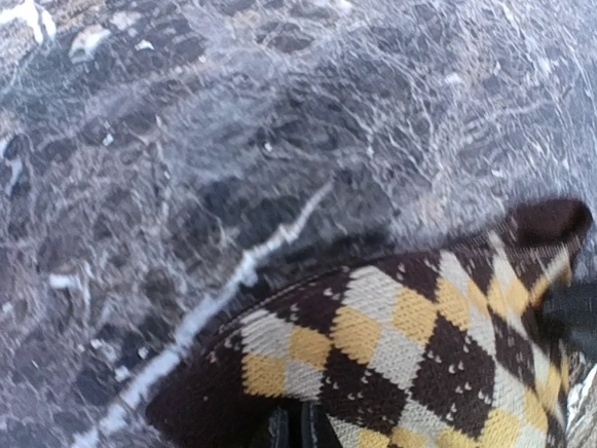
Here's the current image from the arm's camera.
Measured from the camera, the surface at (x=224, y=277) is 9.9 centimeters away.
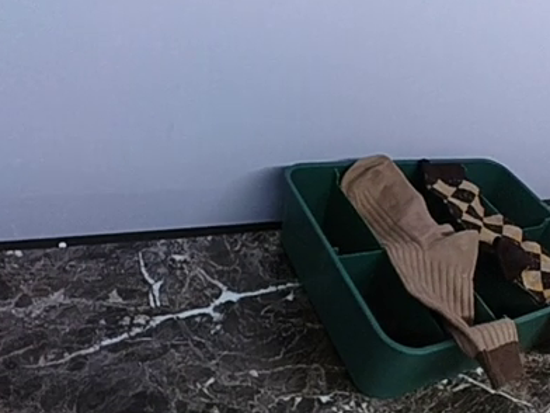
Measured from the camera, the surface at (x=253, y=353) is 39.1 centimeters away.
